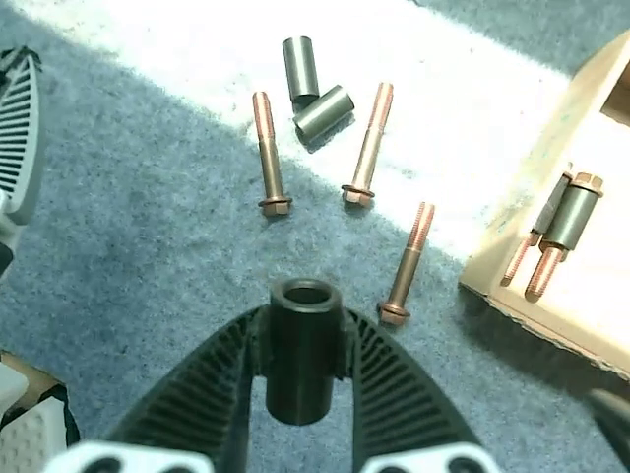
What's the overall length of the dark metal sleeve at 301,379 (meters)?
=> Approximately 0.039 m.
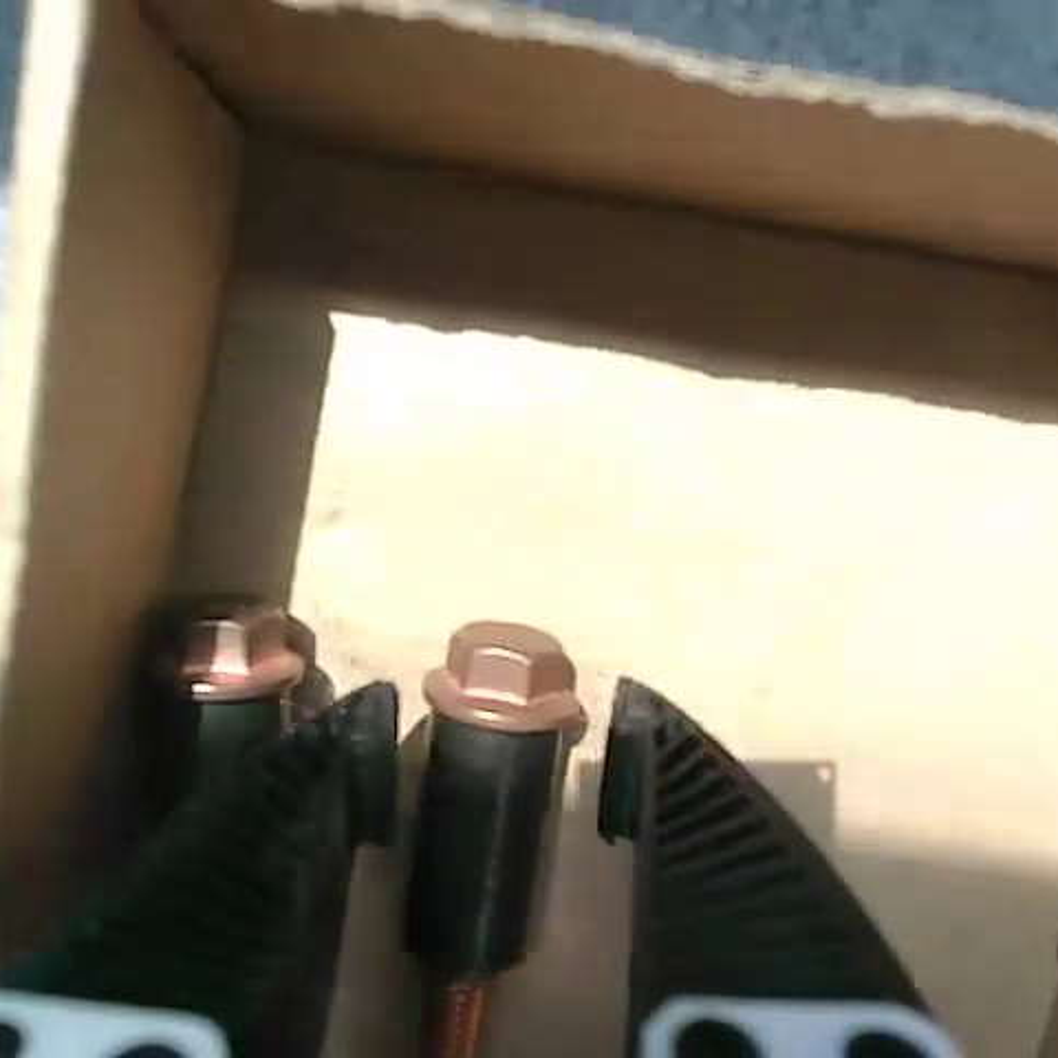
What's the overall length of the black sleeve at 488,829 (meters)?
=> Approximately 0.031 m.
